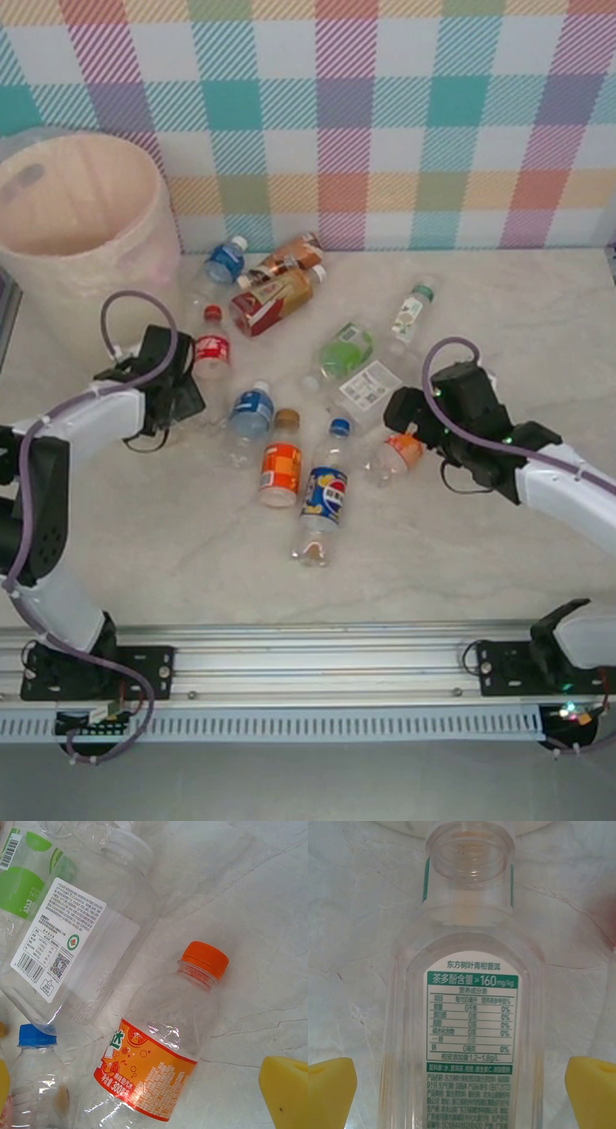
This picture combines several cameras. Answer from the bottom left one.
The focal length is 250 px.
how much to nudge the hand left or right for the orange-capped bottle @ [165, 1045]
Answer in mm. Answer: 20 millimeters to the right
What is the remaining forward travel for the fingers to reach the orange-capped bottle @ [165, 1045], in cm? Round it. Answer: around 5 centimeters
